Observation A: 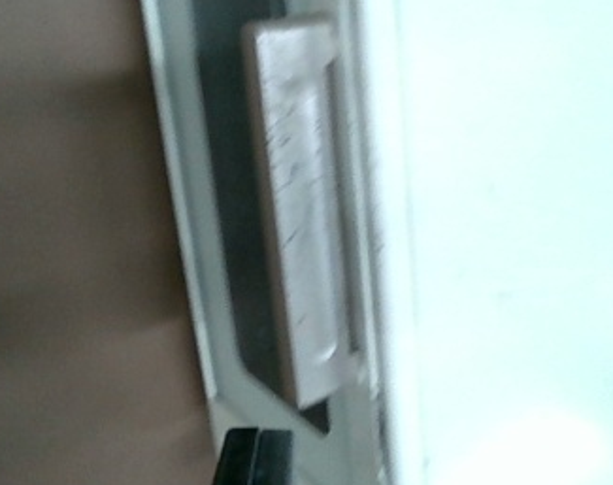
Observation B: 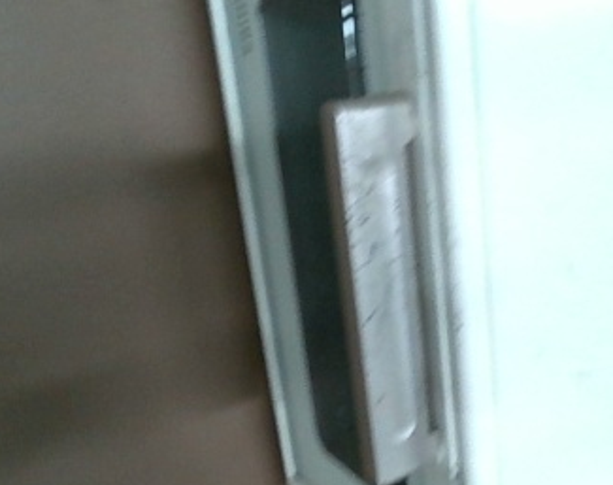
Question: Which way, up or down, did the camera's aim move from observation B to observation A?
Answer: down

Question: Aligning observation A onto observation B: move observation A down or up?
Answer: down

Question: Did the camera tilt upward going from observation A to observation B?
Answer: yes

